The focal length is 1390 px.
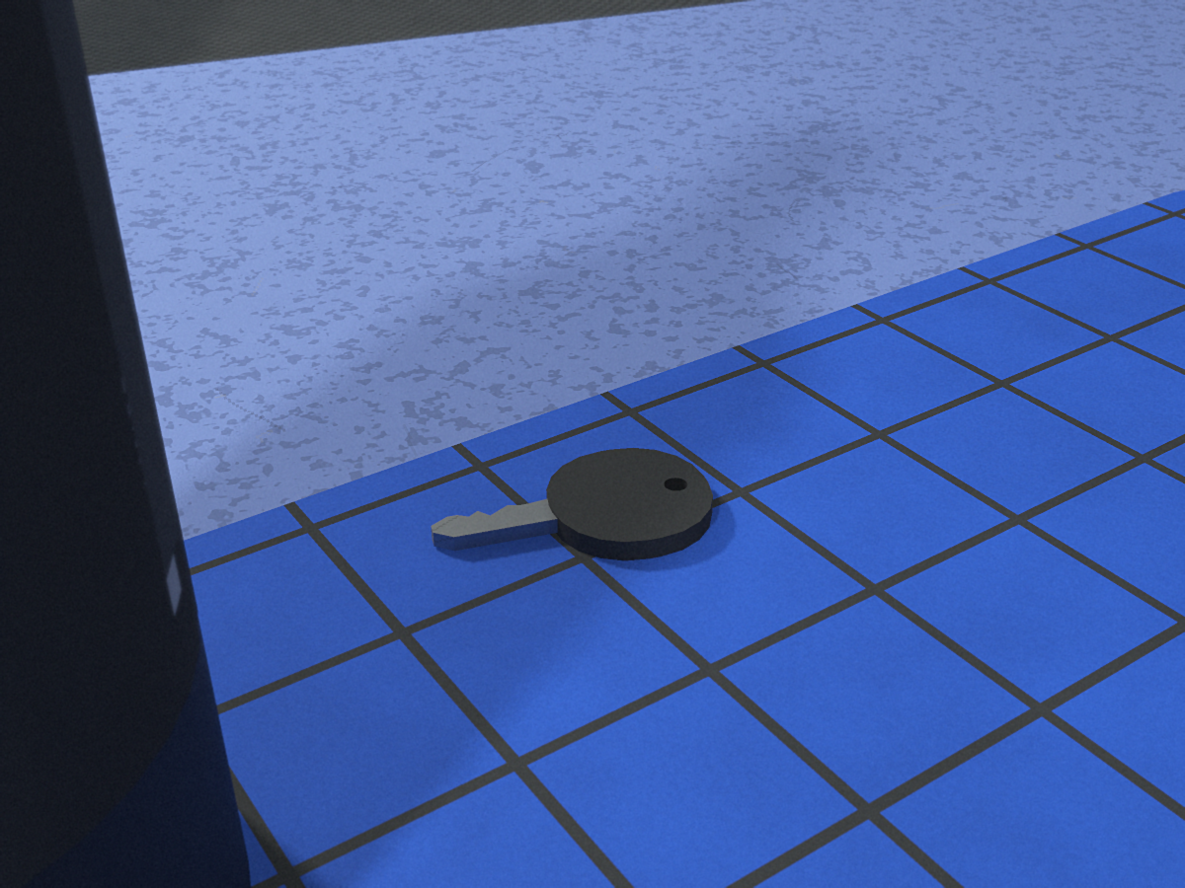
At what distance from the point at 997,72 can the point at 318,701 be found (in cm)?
33.3

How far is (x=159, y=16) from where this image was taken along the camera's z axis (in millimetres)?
2767

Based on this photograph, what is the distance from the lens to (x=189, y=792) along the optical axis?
0.140 m

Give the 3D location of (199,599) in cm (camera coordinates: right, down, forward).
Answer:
(-6.1, 2.4, 21.5)

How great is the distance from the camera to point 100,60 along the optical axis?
8.266 ft

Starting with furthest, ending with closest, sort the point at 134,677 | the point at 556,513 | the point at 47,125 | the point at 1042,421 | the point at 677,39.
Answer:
the point at 677,39 > the point at 1042,421 > the point at 556,513 > the point at 134,677 > the point at 47,125

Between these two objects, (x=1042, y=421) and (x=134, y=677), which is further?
(x=1042, y=421)

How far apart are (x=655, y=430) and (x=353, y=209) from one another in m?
0.131

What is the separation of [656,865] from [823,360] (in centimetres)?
13.3

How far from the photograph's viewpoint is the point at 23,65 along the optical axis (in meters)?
0.100

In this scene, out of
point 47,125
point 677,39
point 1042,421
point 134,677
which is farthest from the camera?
point 677,39

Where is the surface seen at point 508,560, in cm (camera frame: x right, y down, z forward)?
(-1.4, 1.9, 22.3)

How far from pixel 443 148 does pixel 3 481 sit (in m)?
0.294

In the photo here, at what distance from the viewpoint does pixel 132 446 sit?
0.122m

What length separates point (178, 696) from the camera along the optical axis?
0.135 metres

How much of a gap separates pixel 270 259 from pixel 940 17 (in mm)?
283

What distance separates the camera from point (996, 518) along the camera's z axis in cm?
23.1

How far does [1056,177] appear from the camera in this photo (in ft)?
1.195

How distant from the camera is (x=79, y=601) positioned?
11.5 cm

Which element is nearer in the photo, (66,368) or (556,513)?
(66,368)

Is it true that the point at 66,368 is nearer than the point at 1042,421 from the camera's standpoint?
Yes

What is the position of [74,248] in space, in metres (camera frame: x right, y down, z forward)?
(-0.041, -0.015, 0.109)

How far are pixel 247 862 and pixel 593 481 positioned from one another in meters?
0.091
